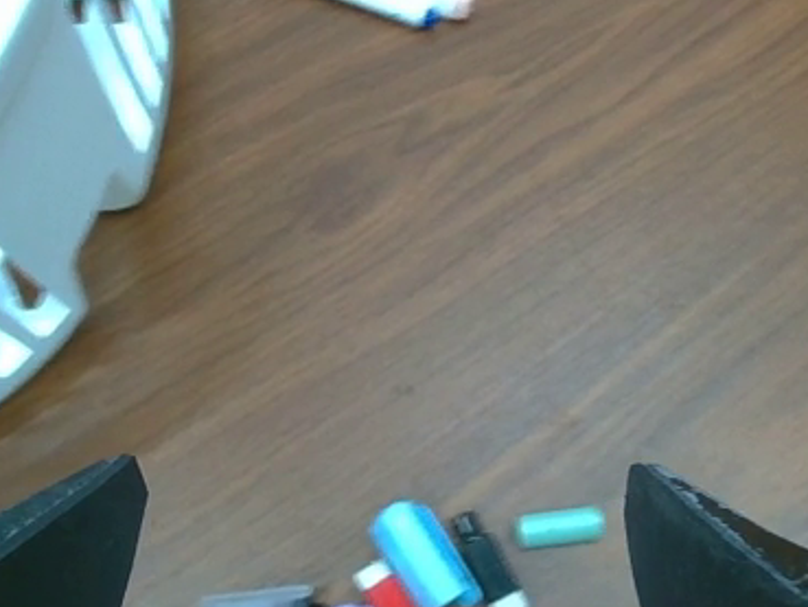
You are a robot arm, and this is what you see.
[request] I'd like the distance from the camera to the white pen at (449,3). A rough figure will do. Reply in plain English.
[reply] 386mm.
[request] I'd like the distance from the camera to the blue pen cap at (406,531). A rough figure will do. Reply in plain English.
[reply] 304mm.
[request] What's the physical length of the blue pen cap at (406,531)? A rough figure will do. Reply in plain English.
[reply] around 39mm
[request] The blue pen cap at (406,531): how wide? A rough figure will do. Reply in plain English.
[reply] 21mm, roughly.
